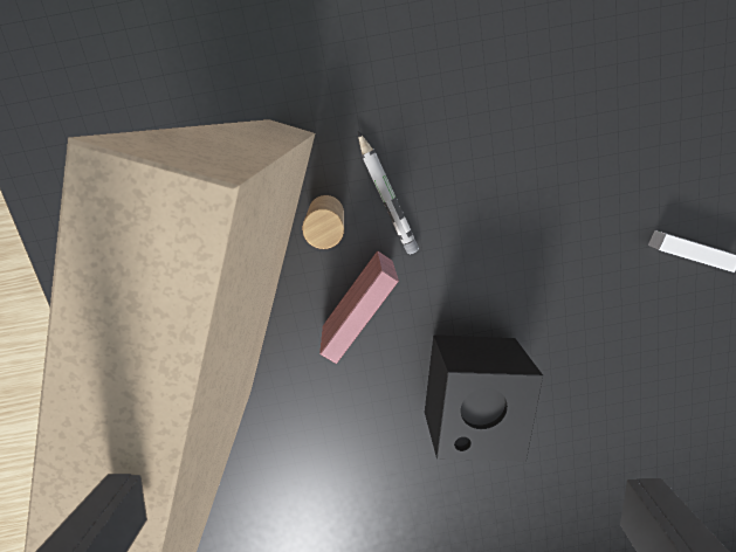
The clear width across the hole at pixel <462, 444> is 1.2 cm.
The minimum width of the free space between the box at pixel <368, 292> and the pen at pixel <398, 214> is 1.2 cm.
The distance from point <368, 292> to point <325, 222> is 5.3 cm.
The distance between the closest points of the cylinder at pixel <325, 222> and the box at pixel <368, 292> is 3.2 cm.
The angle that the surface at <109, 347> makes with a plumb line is 90 deg.
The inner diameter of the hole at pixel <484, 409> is 3.2 cm.
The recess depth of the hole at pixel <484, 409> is 0.5 cm.
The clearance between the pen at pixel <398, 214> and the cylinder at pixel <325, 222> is 2.6 cm.
